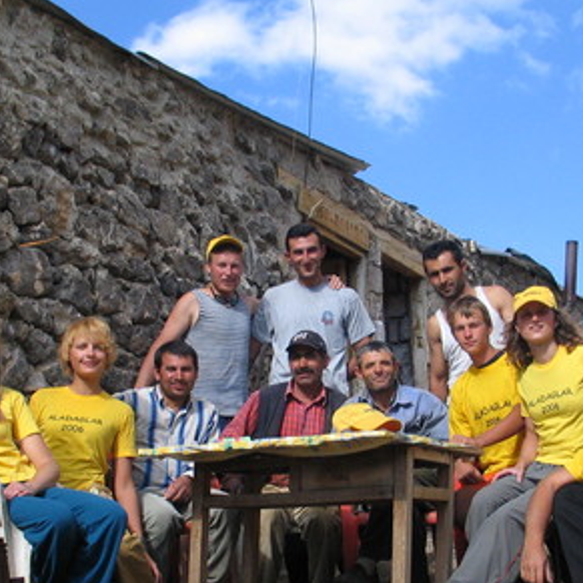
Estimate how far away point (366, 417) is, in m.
4.27
